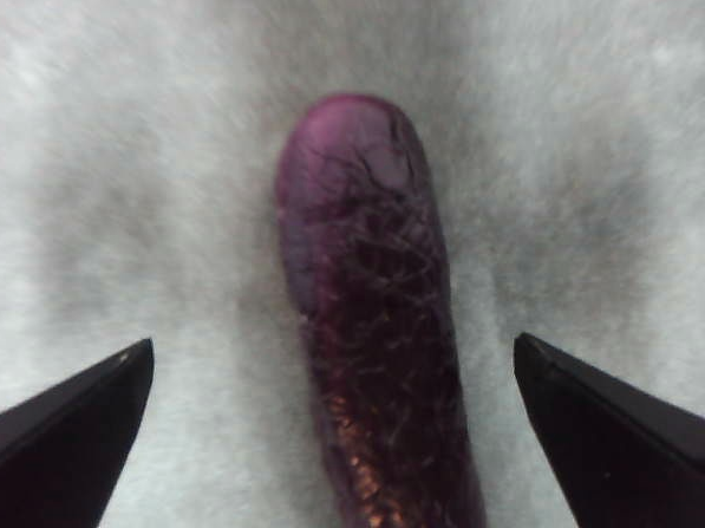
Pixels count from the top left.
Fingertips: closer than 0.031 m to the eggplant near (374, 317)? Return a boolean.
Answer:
True
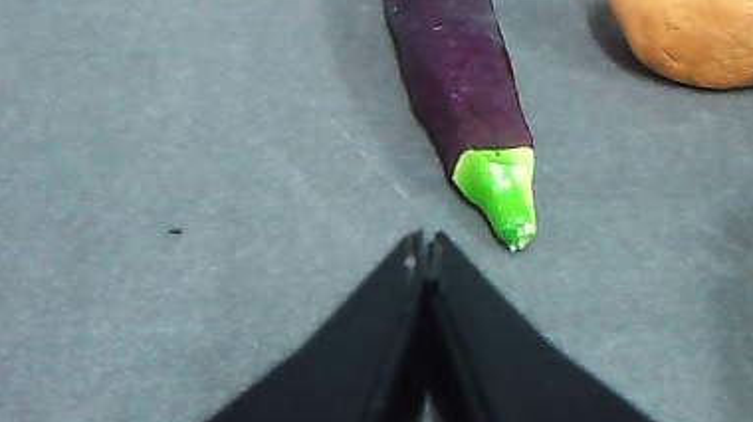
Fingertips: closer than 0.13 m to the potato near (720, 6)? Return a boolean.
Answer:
False
